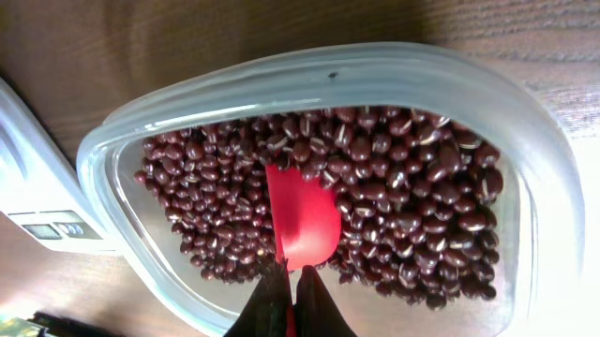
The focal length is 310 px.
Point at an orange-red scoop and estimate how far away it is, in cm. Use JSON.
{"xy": [307, 219], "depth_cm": 10.8}
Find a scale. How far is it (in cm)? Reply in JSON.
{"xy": [44, 204], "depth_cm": 27.6}
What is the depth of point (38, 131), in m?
0.238
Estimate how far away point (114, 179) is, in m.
0.125
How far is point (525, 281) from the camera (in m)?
0.075
